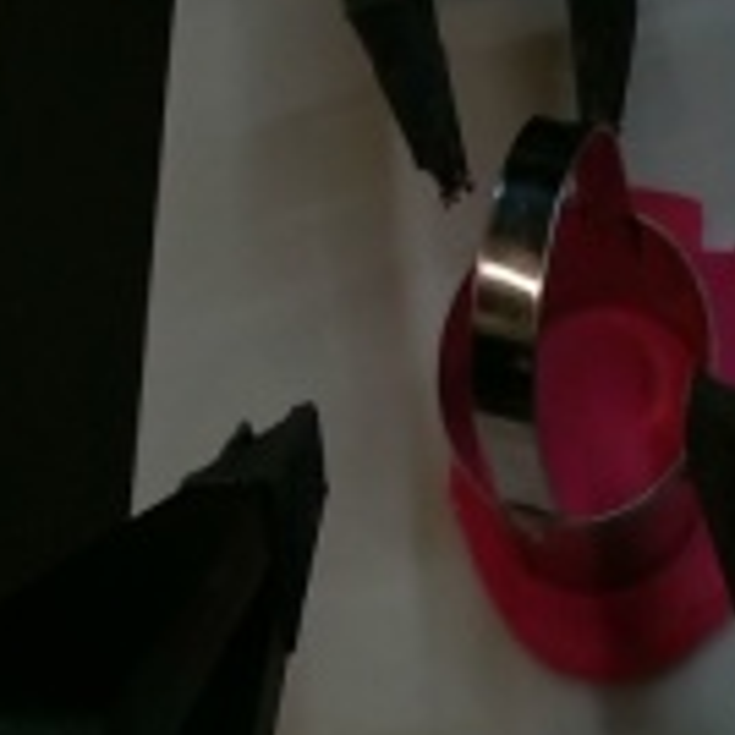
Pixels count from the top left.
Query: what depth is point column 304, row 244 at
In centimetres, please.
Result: 27.7 cm.
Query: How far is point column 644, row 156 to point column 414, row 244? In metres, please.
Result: 0.071 m.
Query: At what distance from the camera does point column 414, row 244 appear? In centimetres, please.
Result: 26.2 cm.
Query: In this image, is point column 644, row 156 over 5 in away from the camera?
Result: Yes.
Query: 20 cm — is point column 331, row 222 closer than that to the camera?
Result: No.
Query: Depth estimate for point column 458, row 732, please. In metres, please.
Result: 0.201 m.
